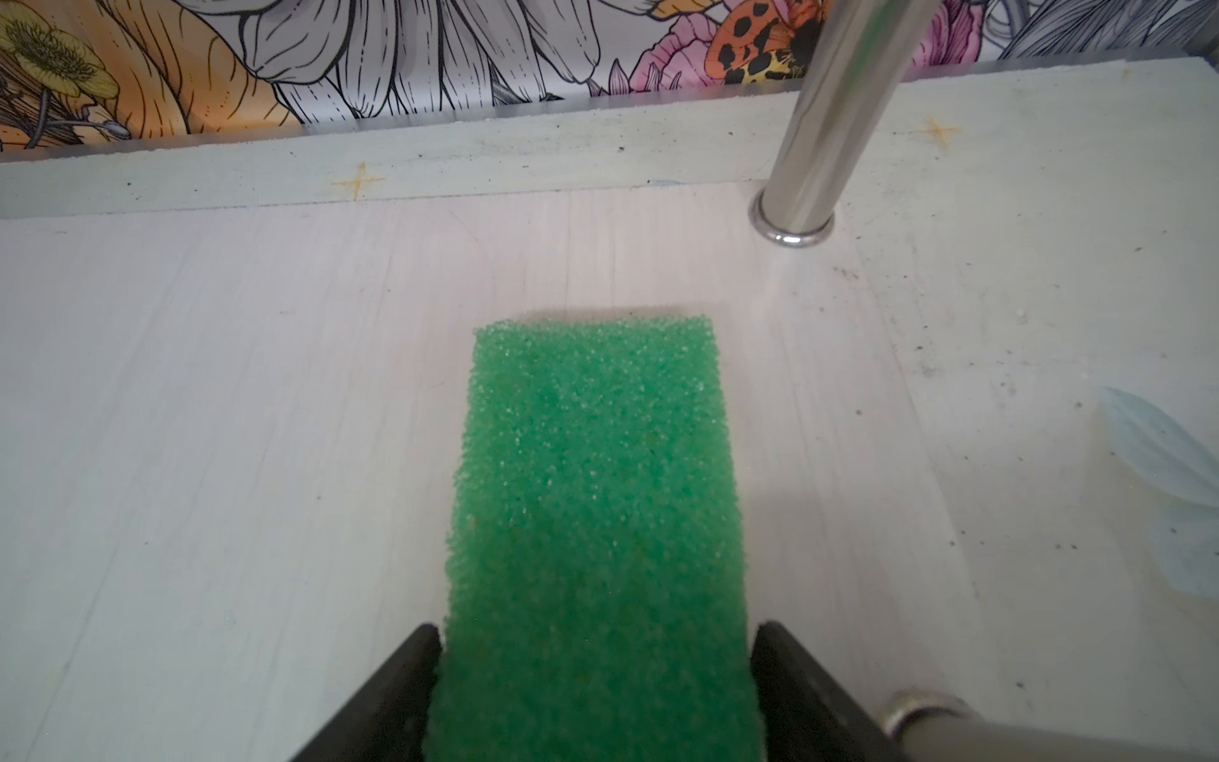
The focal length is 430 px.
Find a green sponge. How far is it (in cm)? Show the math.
Pixel: (594, 494)
Endpoints: (448, 539), (742, 539)
Apparent size = 742 - 448 = 294 px
Physical size ≈ 6.5 cm
Depth = focal length * physical size / apparent size = 430 * 6.5 / 294 = 9.5 cm
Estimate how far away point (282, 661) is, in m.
0.107
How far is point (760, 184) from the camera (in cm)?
17.0
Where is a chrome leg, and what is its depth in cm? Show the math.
Pixel: (824, 132)
Endpoints: (800, 93), (874, 129)
Apparent size = sqrt((874 - 800)^2 + (129 - 93)^2) = 82 px
Physical size ≈ 2.4 cm
Depth = focal length * physical size / apparent size = 430 * 2.4 / 82 = 12.6 cm
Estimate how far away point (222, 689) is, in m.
0.106
